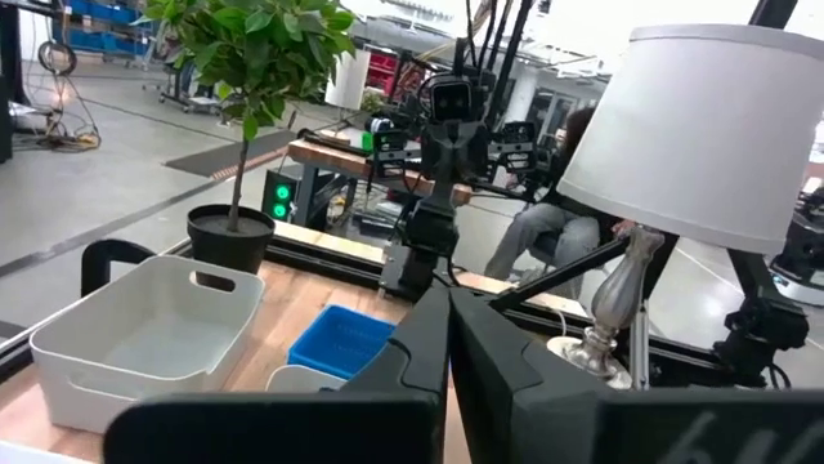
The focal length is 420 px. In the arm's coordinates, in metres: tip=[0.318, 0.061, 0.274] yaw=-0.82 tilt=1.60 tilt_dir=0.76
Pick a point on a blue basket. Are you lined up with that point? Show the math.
Blue basket: pixel (343, 342)
Spot straight below the gripper: below the image
Gap right in the image ≈ -0.038 m
Gap up in the image ≈ 0.349 m
Image right, in the arm's axes = (cos(yaw), sin(yaw)) = (cos(-0.82), sin(-0.82)) = (0.682, -0.731)
Image up, in the arm's axes = (-sin(yaw), cos(yaw)) = (0.731, 0.682)
Move = gap right * image right + gap up * image up = -0.038 * (0.682, -0.731) + 0.349 * (0.731, 0.682) = (0.229, 0.266) m
Target = tip + move = (0.318, 0.061) + (0.229, 0.266) = (0.547, 0.327) m
Length of the move = sqrt(0.229^2 + 0.266^2) = 0.351 m
Lined up (within 0.02 m)? 0.351 >= 0.02, so no
